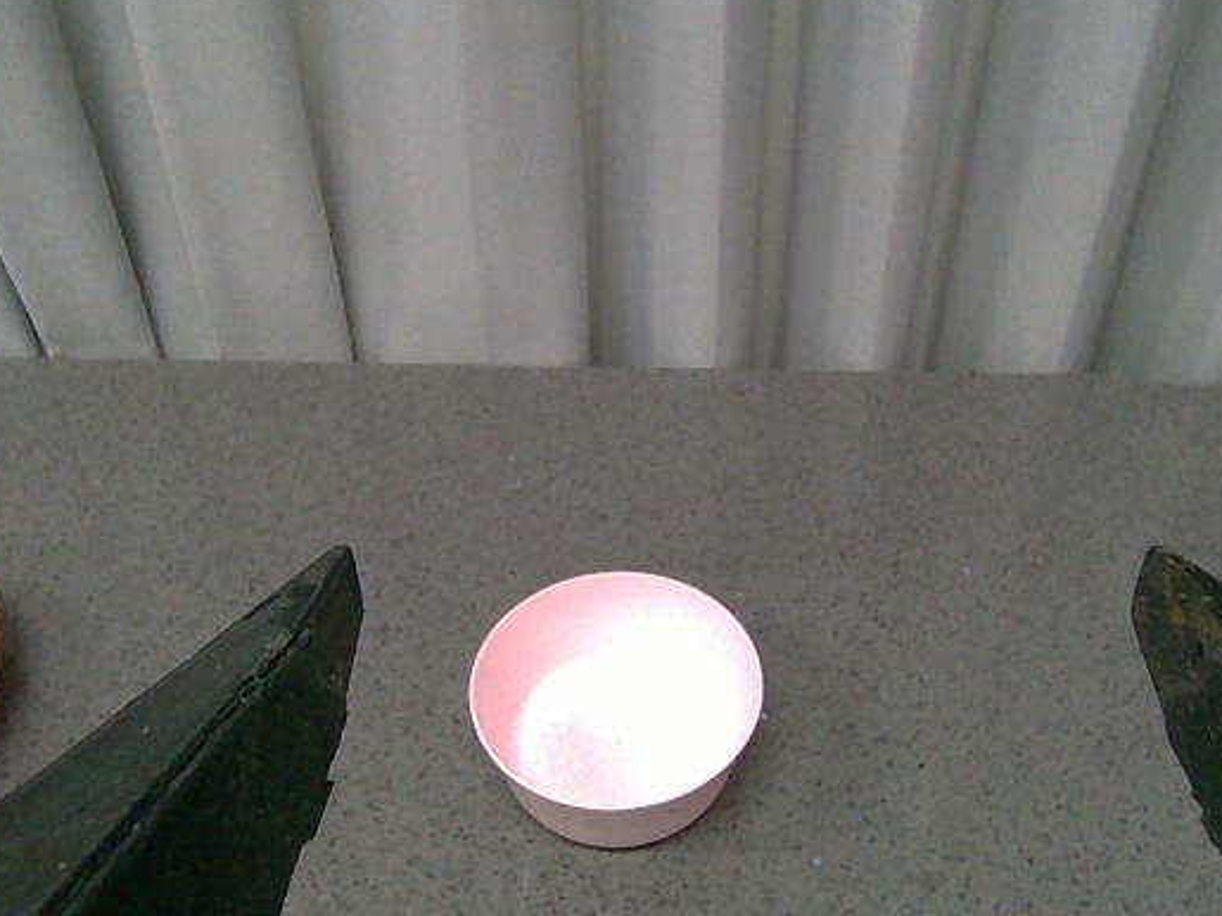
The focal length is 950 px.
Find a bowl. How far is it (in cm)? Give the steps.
Pixel: (615, 684)
Edge pixels: (508, 779), (737, 622)
Apparent size = √((737 - 508)² + (779 - 622)²) = 278 px
Physical size ≈ 11.7 cm
Distance = focal length · physical size / apparent size = 950 · 11.7 / 278 = 40.0 cm
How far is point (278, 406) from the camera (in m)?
0.645
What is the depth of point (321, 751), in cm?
9.0
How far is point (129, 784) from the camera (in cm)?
6.6
